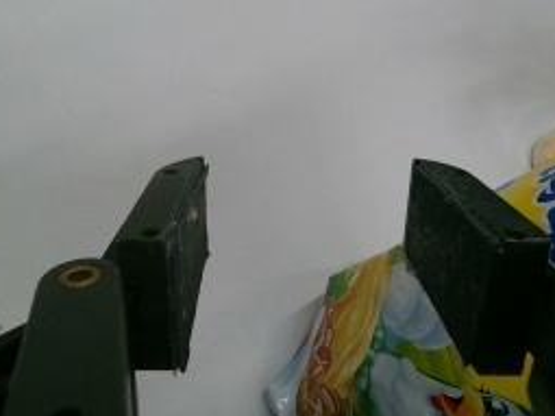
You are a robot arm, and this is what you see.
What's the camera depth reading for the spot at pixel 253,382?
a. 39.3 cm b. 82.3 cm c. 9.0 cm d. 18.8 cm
d
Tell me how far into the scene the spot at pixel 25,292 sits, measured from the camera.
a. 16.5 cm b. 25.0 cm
a
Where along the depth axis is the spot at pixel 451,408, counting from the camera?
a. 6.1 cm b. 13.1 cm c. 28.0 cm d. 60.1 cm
b
